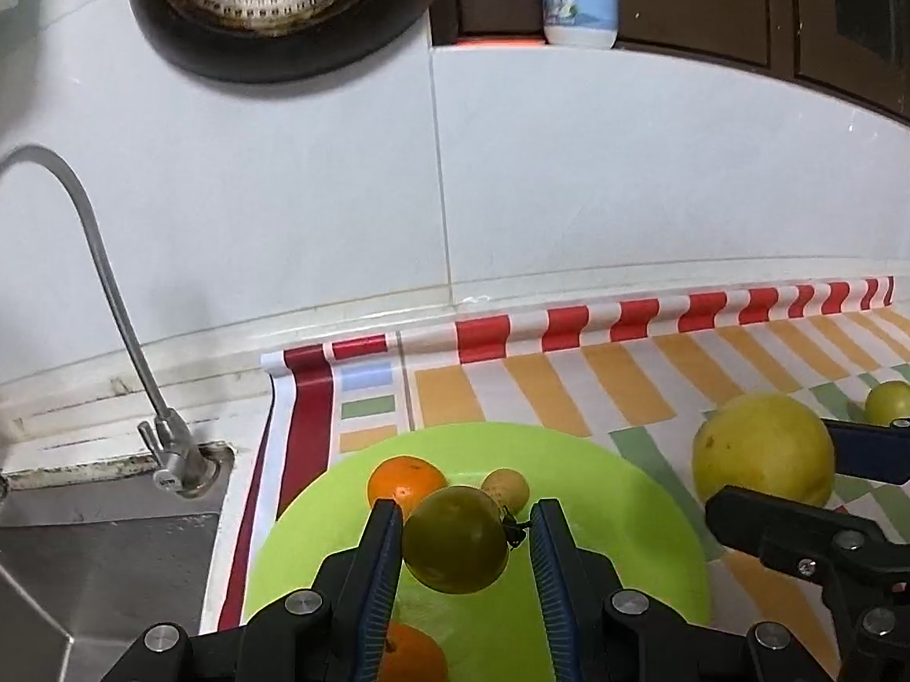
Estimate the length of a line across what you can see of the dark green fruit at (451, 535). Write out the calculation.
Actual size ≈ 2.8 cm
Edges: (441, 489), (465, 593)
Size in the image = √((465 − 441)² + (593 − 489)²) = 107 px
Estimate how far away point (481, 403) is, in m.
0.352
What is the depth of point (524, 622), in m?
0.205
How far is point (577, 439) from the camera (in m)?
0.285
